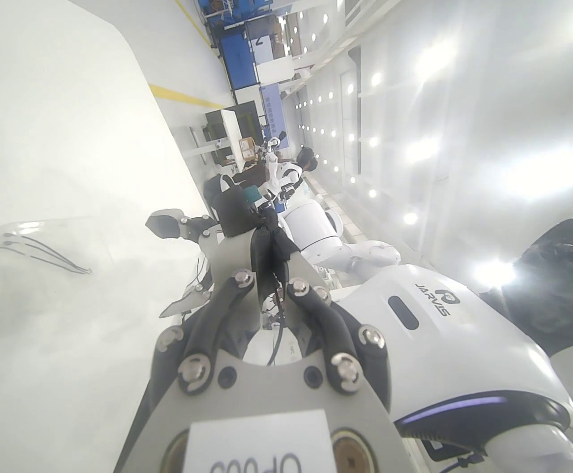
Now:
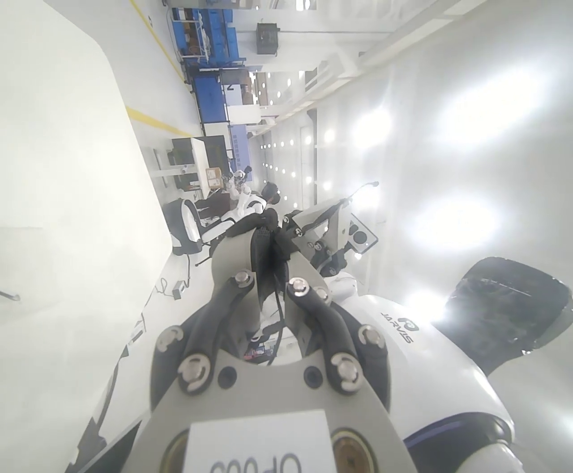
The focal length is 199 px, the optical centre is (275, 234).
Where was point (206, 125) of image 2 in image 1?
[236, 92]
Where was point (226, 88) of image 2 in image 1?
[254, 43]
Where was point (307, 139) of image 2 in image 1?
[349, 88]
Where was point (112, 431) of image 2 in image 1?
hidden
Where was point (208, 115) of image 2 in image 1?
[238, 80]
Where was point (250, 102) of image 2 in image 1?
[282, 54]
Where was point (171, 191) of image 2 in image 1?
[210, 167]
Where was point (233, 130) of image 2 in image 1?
[264, 92]
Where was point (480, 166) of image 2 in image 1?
out of view
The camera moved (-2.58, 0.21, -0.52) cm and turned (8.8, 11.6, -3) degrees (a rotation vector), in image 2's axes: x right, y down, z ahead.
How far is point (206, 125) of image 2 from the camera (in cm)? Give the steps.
In image 1: (236, 92)
Lens distortion: small
Without the rotation = (236, 92) rotated by (-8.8, -11.6, 3) degrees = (204, 125)
Disparity in x = 204 - 206 = -2 px, too small to triangulate
Depth: about 583.4 cm
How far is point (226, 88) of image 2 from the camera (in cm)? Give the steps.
In image 1: (254, 43)
Lens distortion: small
Without the rotation = (254, 43) rotated by (-8.8, -11.6, 3) degrees = (226, 88)
Disparity in x = 226 - 226 = 0 px, too small to triangulate
Depth: about 574.5 cm
